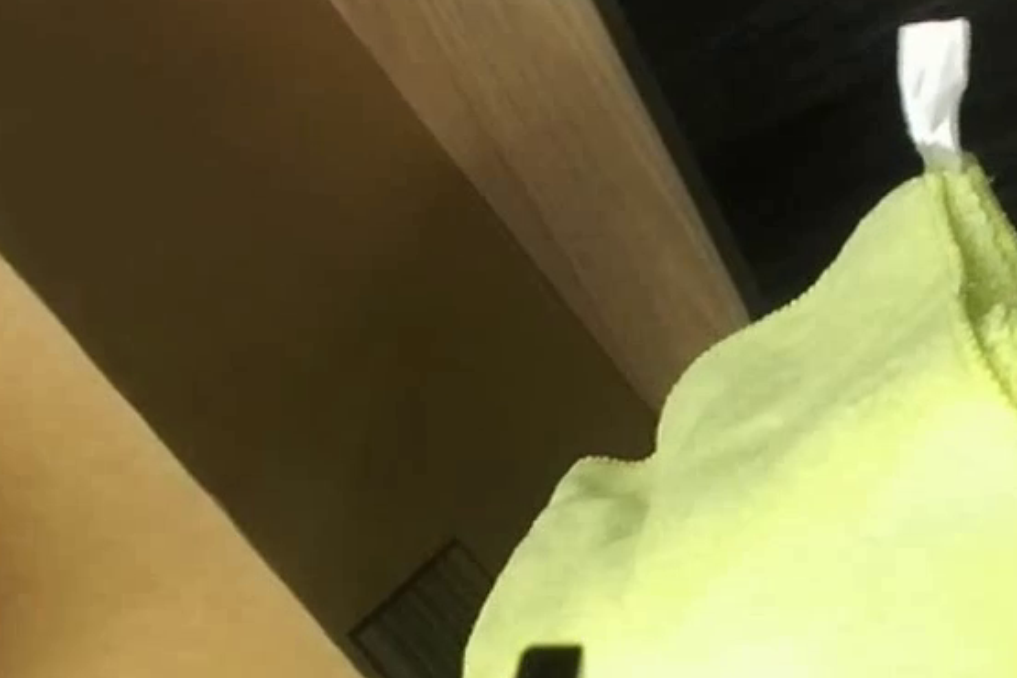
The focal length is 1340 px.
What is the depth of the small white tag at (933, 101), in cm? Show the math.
Actual size ≈ 3.5 cm
Opposite edges: (933, 21), (933, 169)
Size in pixels = 169 − 21 = 148 px
Distance from the camera = focal length × actual size ÷ size in pixels = 1340 × 3.5 ÷ 148 = 31.7 cm
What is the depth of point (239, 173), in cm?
49.7
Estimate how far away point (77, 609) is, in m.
0.442
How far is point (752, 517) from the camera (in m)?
0.256
